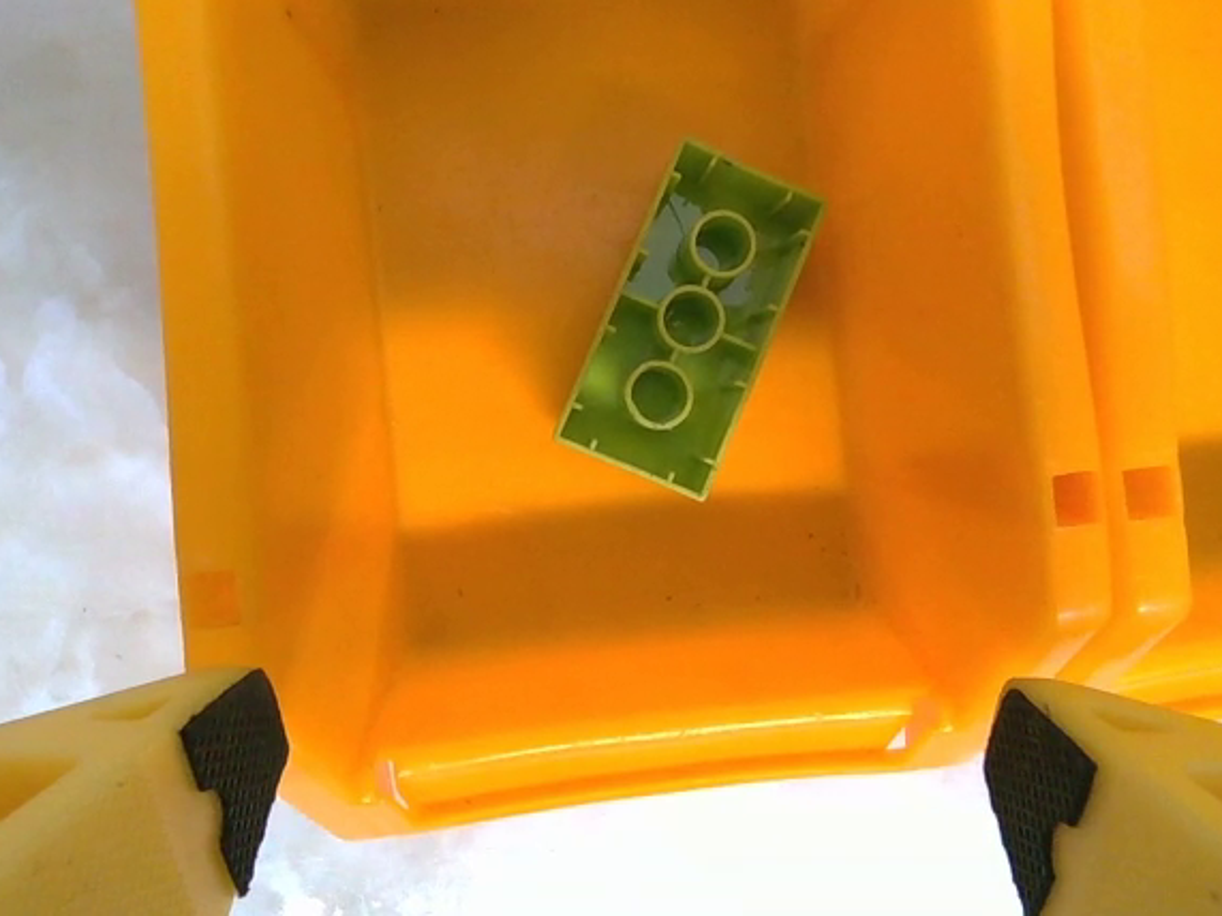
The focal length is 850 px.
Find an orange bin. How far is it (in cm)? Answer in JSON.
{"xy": [422, 97], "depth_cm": 18.0}
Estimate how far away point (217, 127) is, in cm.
10.7
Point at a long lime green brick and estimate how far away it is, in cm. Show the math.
Pixel: (718, 257)
Opposite edges: (629, 468), (753, 172)
Span in the image = sqrt((753 - 629)^2 + (468 - 172)^2) = 321 px
Physical span ≈ 6.2 cm
Depth = focal length * physical span / span in the image = 850 * 6.2 / 321 = 16.4 cm
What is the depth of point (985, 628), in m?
0.129
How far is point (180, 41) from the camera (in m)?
0.106
